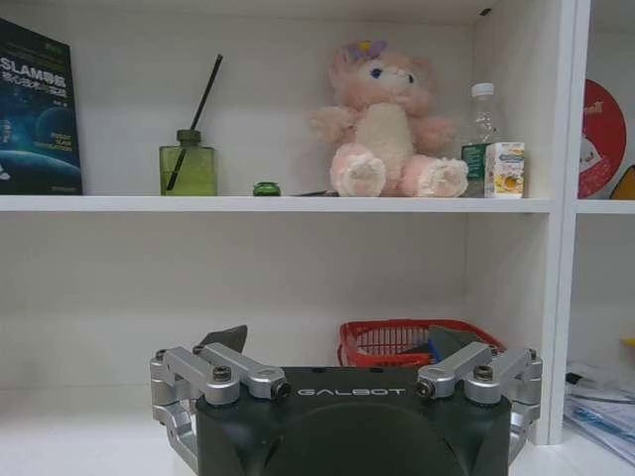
camera-to-spot at column 299, row 318 distance: 0.744 m.
the spot at column 435, row 39 to the spot at column 161, row 213 straight line: 0.593 m.
the spot at column 161, row 213 depth (from camera): 0.704 m.
range to the spot at column 31, row 27: 0.650 m.
the spot at column 128, row 103 depth value: 0.679 m.
3D dist the spot at column 31, row 27 to the spot at column 299, row 318: 0.679 m.
